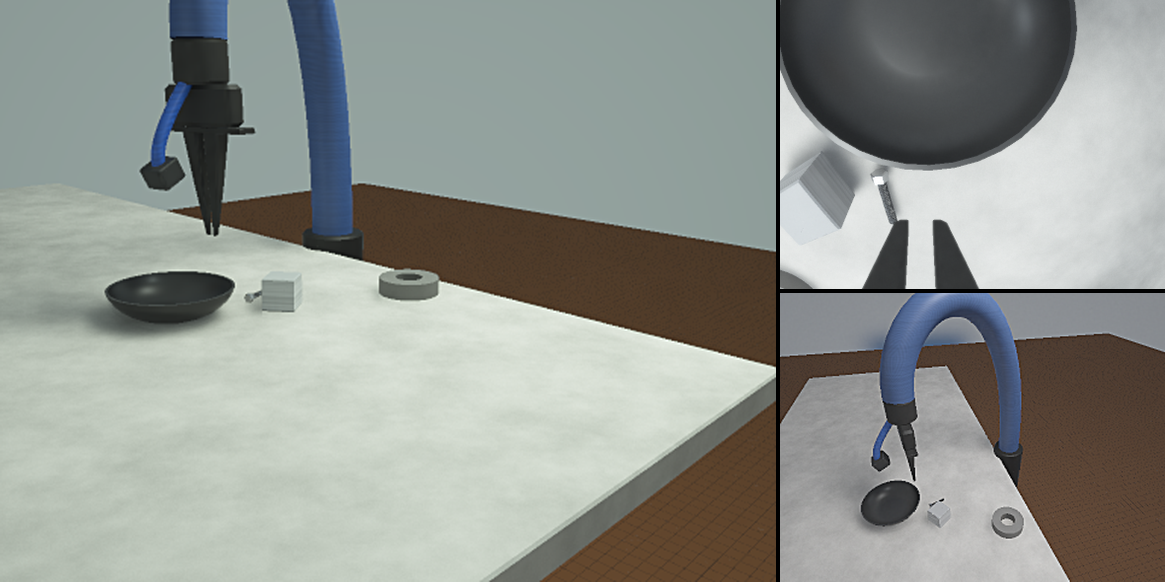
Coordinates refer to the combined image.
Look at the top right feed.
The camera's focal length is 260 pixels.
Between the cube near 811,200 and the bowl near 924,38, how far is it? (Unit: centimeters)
My estimate is 10.1 centimeters.
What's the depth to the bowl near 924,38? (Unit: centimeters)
It's roughly 12.2 centimeters from the lens.
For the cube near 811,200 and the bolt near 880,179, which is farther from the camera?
The bolt sits farther back.
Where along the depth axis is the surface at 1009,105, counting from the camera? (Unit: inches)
The surface at 1009,105 sits about 5.0 inches away.
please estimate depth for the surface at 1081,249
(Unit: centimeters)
20.8 centimeters.
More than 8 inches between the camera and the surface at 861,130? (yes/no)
no
